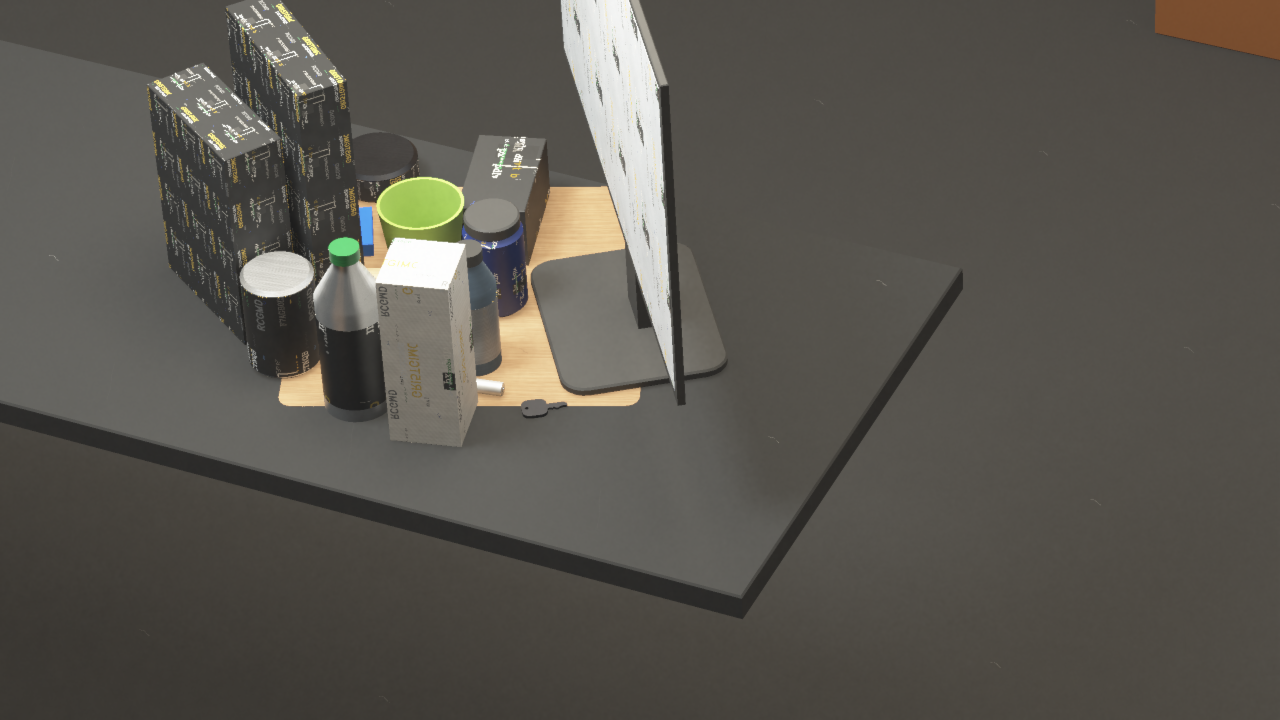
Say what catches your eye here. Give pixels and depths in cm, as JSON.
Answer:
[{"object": "monitor", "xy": [635, 285], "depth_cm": 563.6}, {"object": "jar", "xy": [500, 249], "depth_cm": 565.0}]

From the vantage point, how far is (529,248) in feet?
18.936

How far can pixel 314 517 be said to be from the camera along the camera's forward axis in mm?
6691

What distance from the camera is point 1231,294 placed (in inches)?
273.47

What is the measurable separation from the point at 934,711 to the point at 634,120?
1.231 metres

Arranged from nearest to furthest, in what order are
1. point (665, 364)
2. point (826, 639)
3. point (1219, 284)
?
point (665, 364) → point (826, 639) → point (1219, 284)

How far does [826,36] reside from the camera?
7421 millimetres

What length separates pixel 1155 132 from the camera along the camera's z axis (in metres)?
7.219

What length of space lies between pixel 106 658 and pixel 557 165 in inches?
41.77

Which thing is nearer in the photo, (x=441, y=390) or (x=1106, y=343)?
(x=441, y=390)

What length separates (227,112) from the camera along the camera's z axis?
5.614 m

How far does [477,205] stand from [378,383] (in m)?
0.227

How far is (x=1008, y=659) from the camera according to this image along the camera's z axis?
6433 mm

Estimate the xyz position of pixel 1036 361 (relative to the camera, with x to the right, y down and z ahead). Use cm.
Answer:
(48.3, 0.2, 686.0)

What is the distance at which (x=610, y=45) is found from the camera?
5456 millimetres

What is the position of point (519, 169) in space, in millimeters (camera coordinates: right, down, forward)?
(-124, -196, 5789)

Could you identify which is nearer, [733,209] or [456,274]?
[456,274]

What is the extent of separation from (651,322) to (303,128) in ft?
1.306
